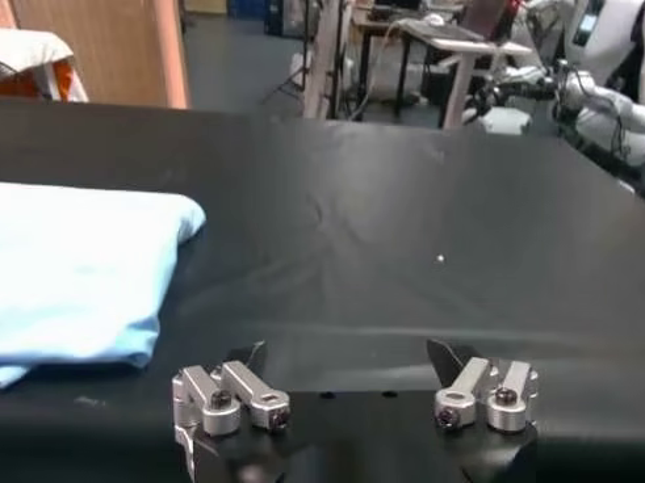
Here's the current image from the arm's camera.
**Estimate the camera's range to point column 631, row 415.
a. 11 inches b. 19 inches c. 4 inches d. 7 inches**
a.

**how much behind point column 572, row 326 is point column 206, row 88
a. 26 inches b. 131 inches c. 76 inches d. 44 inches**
b.

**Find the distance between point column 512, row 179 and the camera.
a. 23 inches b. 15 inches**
a.

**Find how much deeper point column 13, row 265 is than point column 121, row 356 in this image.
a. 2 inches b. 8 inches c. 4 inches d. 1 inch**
a.

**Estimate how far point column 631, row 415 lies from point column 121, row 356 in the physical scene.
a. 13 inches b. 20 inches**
a.

